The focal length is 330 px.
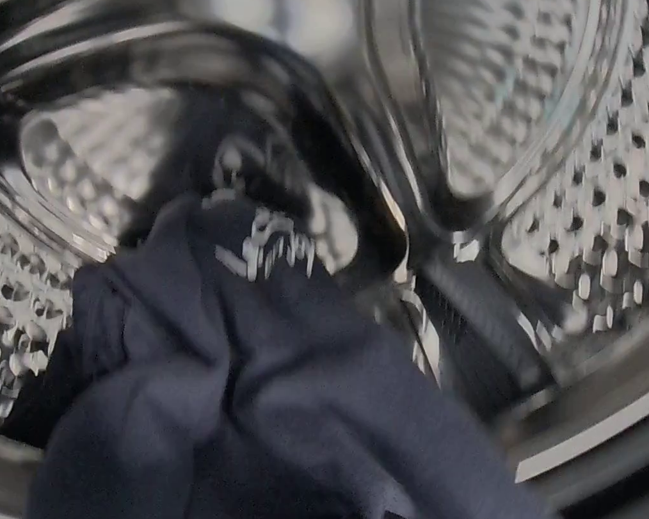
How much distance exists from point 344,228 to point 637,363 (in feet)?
0.808

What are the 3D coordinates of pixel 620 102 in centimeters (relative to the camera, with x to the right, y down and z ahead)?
(22.2, -14.0, 19.8)

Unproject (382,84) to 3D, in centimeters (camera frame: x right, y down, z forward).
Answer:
(3.5, -11.8, 21.6)

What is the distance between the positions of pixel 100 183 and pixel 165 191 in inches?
2.05

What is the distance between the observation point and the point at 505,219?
0.961 feet

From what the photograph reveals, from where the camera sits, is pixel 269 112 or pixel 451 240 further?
pixel 451 240

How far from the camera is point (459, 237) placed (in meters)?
0.307

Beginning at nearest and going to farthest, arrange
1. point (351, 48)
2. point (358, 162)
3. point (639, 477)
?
point (639, 477), point (351, 48), point (358, 162)

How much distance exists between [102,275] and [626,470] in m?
0.255

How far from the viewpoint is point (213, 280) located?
154 mm

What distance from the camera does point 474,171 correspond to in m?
0.285

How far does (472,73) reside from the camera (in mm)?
231

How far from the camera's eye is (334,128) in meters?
0.237

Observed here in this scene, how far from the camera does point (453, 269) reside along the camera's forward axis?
0.277 meters

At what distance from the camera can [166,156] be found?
24.8 centimetres

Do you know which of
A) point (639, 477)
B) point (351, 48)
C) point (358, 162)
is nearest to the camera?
point (639, 477)

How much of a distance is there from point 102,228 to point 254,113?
0.528 feet

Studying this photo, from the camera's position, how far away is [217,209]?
185 mm

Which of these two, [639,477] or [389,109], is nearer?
[639,477]

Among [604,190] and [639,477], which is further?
[604,190]

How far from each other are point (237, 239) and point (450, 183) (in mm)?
200

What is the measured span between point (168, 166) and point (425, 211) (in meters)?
0.214

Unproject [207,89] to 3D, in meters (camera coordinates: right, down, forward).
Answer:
(-0.077, -0.114, 0.213)
